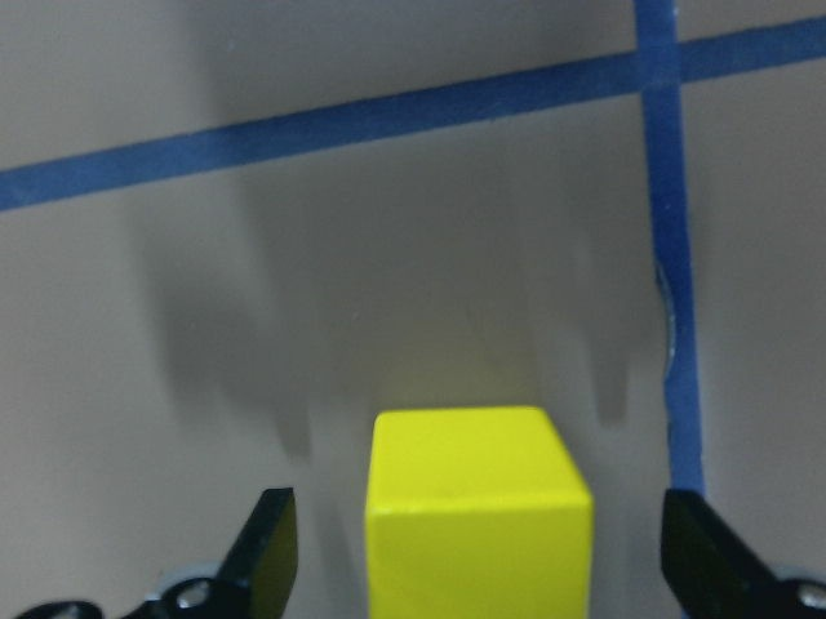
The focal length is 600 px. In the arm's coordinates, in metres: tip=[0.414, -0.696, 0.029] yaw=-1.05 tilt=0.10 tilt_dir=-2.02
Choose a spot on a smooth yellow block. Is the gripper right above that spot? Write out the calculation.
Smooth yellow block: at (480, 515)
Spot straight below the gripper: (467, 454)
Offset right in the picture ≈ 0.001 m
Offset up in the picture ≈ -0.003 m
Picture right, in the arm's axes = (cos(yaw), sin(yaw)) = (cos(-1.05), sin(-1.05)) = (0.498, -0.867)
Picture up, in the arm's axes = (-sin(yaw), cos(yaw)) = (0.867, 0.498)
Move = offset right · picture right + offset up · picture up = 0.001 · (0.498, -0.867) + (-0.003) · (0.867, 0.498) = (-0.002, -0.002) m
Goal = tip + move = (0.414, -0.696) + (-0.002, -0.002) = (0.412, -0.698) m
Distance to move = √((-0.002)² + (-0.002)²) = 0.003 m
Lined up (within 0.02 m)? 0.003 < 0.02, so yes
